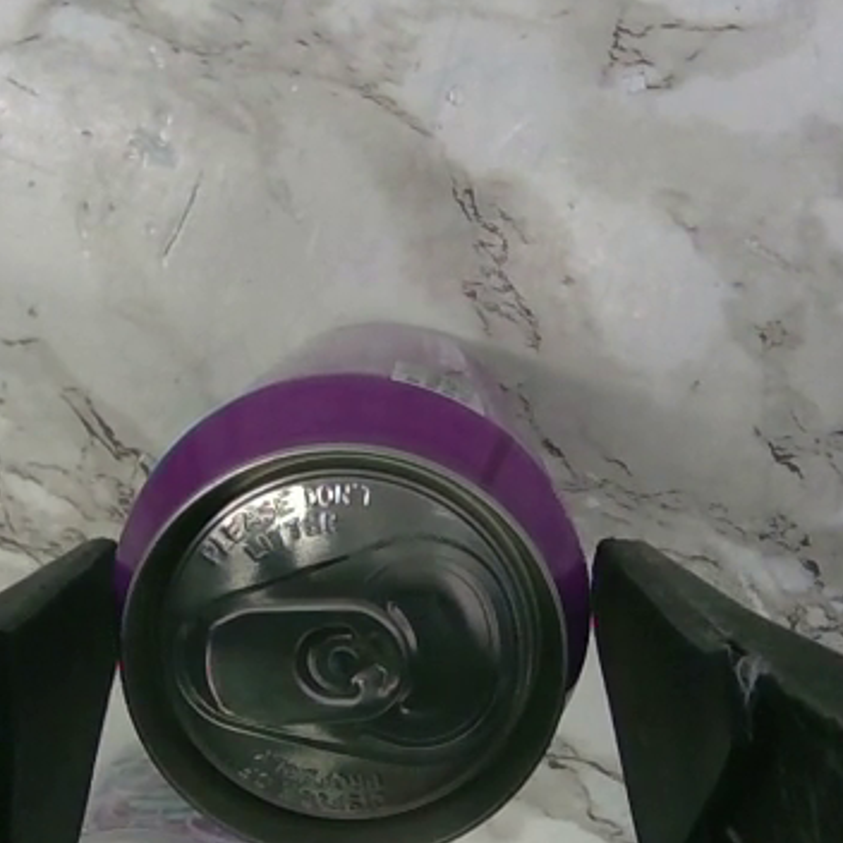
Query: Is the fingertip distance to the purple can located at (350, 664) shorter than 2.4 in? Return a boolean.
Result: True
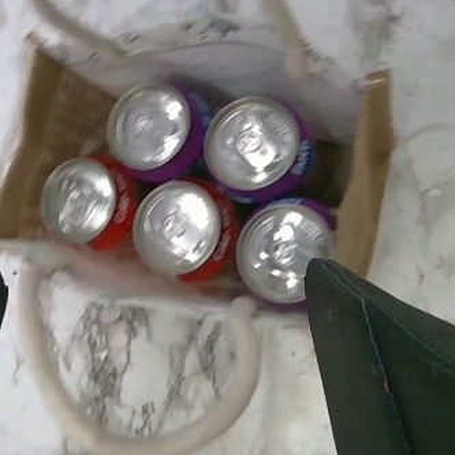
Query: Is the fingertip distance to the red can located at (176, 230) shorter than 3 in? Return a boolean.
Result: False
